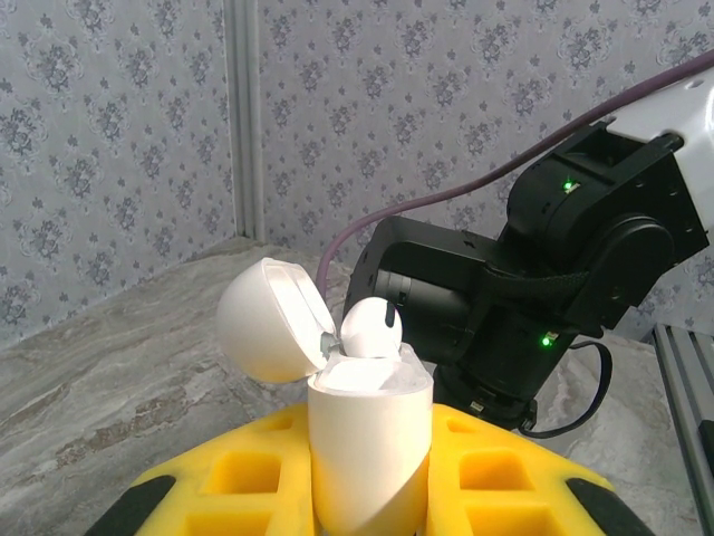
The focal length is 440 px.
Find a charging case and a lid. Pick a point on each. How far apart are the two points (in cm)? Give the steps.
Charging case: pixel (368, 447), depth ≈ 6.5 cm
Lid: pixel (262, 324), depth ≈ 6.7 cm
Offset in the image plane ≈ 2.4 cm
Depth offset = 6.7 − 6.5 = 0.2 cm
Total distance = √(offset in the image plane² + depth offset²) = √(2.4² + 0.2²) = 2.4 cm
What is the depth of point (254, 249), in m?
0.788
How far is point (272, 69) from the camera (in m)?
0.755
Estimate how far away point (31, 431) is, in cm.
39.8
